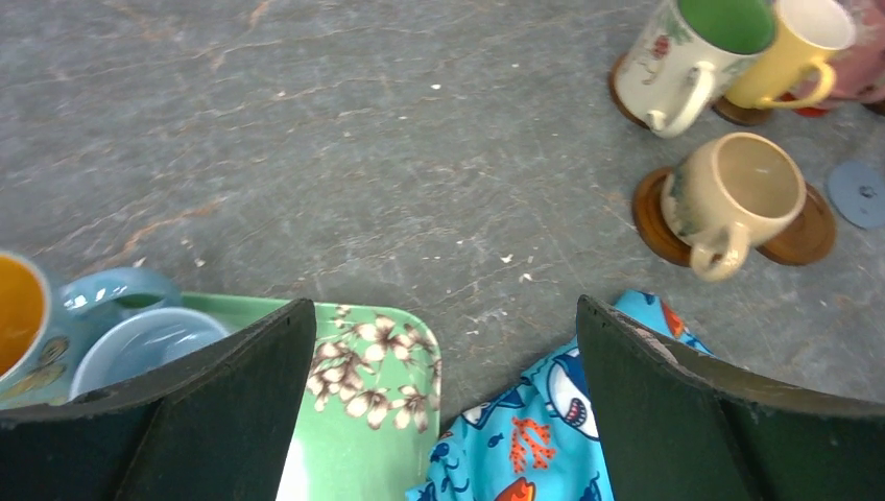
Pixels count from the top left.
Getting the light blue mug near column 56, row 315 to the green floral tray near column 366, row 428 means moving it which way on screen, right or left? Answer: Right.
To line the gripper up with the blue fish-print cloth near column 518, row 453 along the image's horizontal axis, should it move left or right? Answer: Right.
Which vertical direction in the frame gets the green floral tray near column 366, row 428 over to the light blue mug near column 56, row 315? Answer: Up.
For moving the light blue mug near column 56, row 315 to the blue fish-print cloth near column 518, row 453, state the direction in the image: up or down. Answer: Down.
